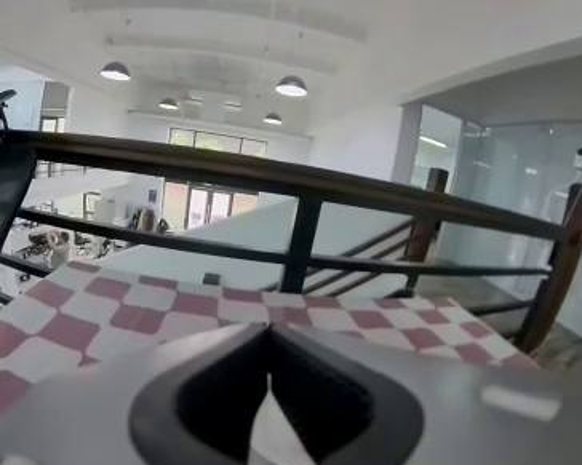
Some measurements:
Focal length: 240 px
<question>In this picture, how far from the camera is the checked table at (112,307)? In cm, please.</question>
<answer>34.1 cm</answer>
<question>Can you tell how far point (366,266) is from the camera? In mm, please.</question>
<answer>667 mm</answer>
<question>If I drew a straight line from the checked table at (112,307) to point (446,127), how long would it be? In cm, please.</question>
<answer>447.7 cm</answer>
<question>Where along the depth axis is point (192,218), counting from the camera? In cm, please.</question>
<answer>506.6 cm</answer>
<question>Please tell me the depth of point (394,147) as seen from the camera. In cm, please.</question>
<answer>305.4 cm</answer>
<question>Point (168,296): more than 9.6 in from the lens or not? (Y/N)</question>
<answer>Y</answer>
